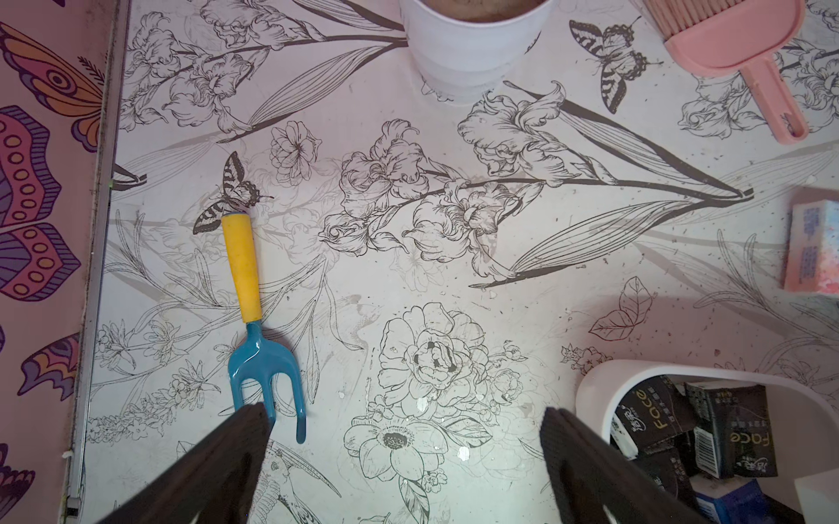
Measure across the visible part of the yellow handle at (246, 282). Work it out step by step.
Physical size ≈ 10.1 cm
Endpoints: (234, 213), (254, 320)
Size in pixels = √((254 − 234)² + (320 − 213)²) = 109 px
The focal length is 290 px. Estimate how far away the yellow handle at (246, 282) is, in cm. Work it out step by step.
Depth = focal length × physical size ÷ size in pixels = 290 × 10.1 ÷ 109 = 26.9 cm
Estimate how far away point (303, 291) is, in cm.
30.2
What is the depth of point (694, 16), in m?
0.282
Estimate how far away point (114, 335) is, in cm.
31.3
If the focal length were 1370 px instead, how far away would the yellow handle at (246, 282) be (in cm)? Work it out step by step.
Depth = focal length × physical size ÷ size in pixels = 1370 × 10.1 ÷ 109 = 126.9 cm
